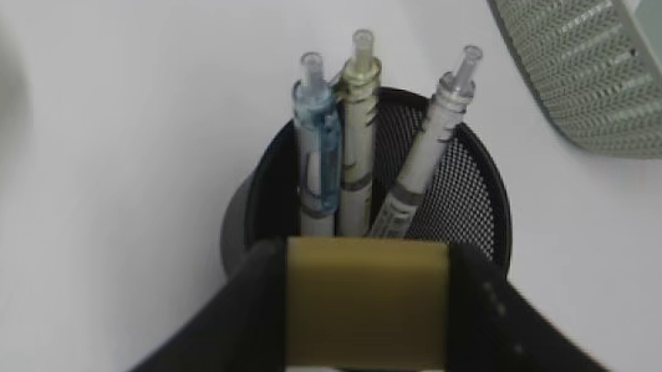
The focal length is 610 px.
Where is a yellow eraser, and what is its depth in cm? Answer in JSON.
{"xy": [365, 304], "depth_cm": 10.9}
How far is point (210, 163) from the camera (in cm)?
27.0
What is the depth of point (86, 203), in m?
0.25
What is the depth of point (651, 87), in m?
0.24
